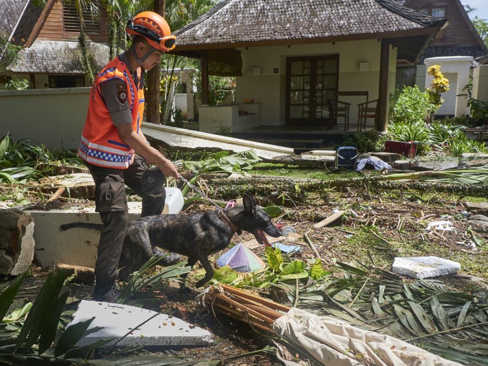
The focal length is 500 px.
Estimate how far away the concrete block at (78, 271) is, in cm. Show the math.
Edges: (56, 269), (94, 275)
Actual size ≈ 34.4 cm
Size in the image = √((94 − 56)² + (275 − 269)²) = 38 px
Distance = focal length × actual size / size in the image = 500 × 34.4 / 38 = 452.6 cm
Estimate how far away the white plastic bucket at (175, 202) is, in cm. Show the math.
Edges: (174, 187), (174, 213)
Actual size ≈ 28.7 cm
Size in the image = 213 − 187 = 26 px
Distance = focal length × actual size / size in the image = 500 × 28.7 / 26 = 551.9 cm
